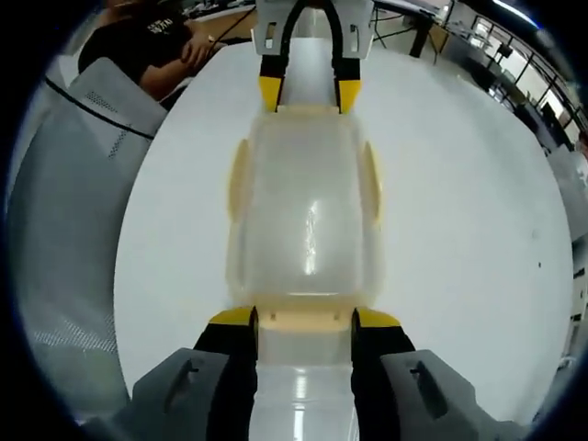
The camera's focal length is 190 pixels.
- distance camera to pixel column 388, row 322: 3.3 inches
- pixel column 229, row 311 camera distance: 3.7 inches
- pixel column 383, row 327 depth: 3.2 inches
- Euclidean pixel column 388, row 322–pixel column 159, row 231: 7.4 inches
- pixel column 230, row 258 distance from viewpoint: 5.4 inches
